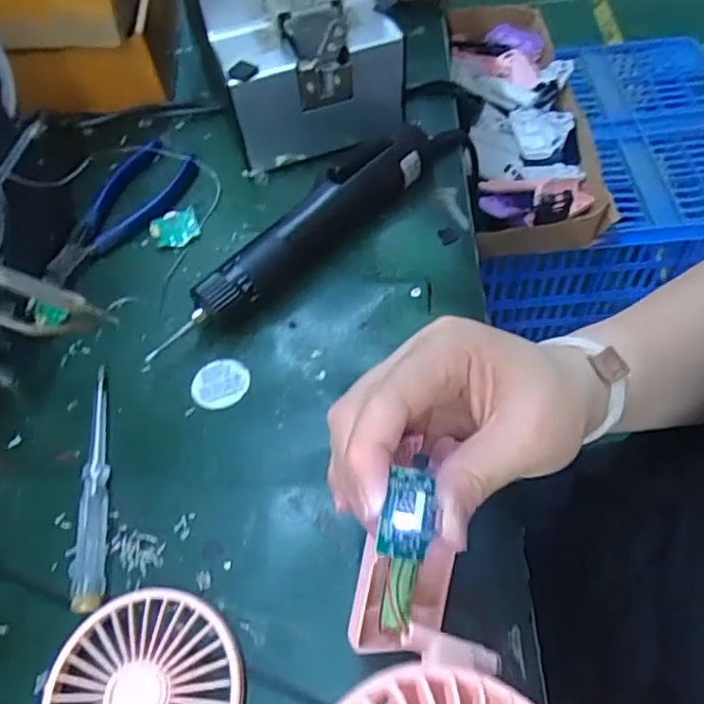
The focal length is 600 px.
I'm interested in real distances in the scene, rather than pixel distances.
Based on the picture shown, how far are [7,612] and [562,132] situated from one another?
875mm

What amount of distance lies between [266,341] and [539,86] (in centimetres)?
75.7

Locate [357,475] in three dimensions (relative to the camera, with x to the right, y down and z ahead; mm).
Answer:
(2, 42, 206)

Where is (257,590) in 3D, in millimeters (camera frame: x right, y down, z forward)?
(-47, 119, 297)

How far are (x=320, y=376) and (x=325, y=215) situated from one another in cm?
10.7

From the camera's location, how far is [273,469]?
1.081 feet

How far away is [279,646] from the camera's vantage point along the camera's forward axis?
0.935 feet

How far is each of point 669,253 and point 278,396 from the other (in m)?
0.726

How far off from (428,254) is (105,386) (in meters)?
0.222

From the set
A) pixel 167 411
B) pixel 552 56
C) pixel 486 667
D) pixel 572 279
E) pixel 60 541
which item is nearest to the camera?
pixel 486 667

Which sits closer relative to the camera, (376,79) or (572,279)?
(376,79)

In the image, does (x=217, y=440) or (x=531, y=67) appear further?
(x=531, y=67)

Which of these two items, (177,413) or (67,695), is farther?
(177,413)

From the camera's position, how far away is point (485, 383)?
23.5 centimetres

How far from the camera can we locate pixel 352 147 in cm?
45.7

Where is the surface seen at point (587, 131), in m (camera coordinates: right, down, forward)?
(0.353, -0.332, 0.899)

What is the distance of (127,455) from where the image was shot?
1.100 feet

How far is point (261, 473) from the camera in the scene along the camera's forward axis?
1.079 ft

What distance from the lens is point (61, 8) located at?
1.294 feet

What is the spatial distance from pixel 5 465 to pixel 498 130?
779 mm

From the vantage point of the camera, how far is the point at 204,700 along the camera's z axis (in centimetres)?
26.3

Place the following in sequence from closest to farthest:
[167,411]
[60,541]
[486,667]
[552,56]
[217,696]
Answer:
[486,667]
[217,696]
[60,541]
[167,411]
[552,56]

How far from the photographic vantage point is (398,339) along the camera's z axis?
0.374 metres
